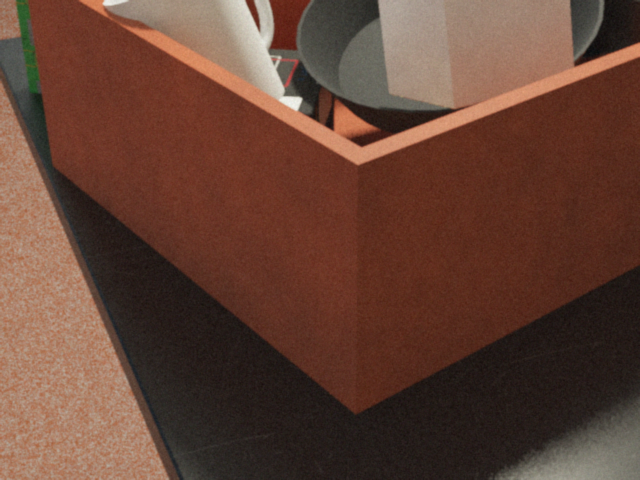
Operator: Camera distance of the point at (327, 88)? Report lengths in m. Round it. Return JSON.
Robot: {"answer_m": 0.87}
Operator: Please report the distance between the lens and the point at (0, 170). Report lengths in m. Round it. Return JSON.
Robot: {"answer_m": 2.37}
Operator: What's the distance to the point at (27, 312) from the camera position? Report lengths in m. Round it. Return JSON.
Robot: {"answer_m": 1.95}
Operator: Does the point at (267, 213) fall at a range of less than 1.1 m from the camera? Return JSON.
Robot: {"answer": true}
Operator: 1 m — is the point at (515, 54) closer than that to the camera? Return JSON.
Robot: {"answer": true}
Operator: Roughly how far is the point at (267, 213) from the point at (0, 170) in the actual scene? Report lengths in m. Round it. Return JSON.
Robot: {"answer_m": 1.79}
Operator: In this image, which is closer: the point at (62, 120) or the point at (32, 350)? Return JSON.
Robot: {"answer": "point at (62, 120)"}
